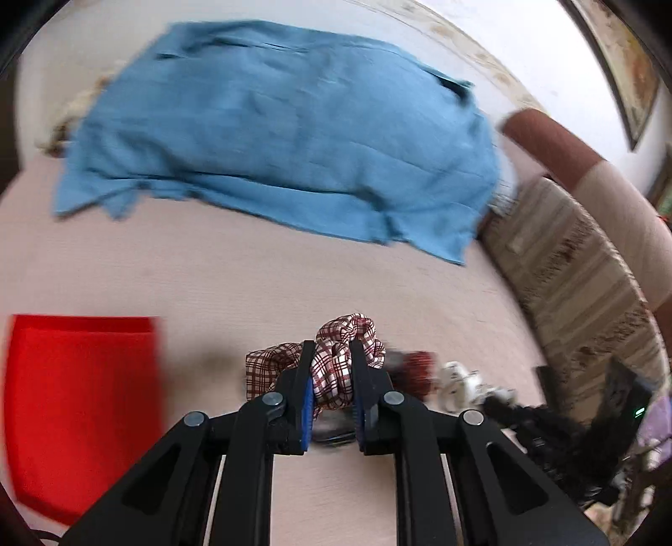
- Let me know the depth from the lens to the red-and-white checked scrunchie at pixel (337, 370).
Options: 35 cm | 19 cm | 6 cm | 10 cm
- 10 cm
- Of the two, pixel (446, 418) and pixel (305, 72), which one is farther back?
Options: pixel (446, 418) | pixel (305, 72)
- pixel (305, 72)
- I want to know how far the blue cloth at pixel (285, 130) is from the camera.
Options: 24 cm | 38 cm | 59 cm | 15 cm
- 38 cm
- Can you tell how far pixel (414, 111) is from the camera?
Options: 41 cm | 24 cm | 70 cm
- 41 cm
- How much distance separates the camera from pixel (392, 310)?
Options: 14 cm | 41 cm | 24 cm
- 41 cm
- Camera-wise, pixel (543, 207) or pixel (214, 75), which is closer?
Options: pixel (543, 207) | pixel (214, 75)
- pixel (214, 75)
